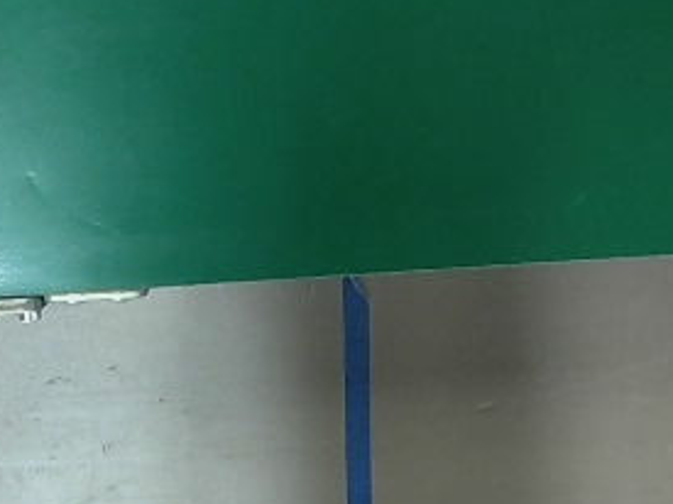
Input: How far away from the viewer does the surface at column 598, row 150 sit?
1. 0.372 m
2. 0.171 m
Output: 1.
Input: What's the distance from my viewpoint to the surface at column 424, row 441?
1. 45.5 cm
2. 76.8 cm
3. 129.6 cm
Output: 1.
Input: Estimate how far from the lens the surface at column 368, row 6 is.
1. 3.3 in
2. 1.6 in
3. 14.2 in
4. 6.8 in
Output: 3.
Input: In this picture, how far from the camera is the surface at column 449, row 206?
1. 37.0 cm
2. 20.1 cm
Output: 1.
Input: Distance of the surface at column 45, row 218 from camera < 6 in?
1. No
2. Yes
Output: 1.
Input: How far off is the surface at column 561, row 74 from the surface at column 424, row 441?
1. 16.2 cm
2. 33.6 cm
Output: 1.
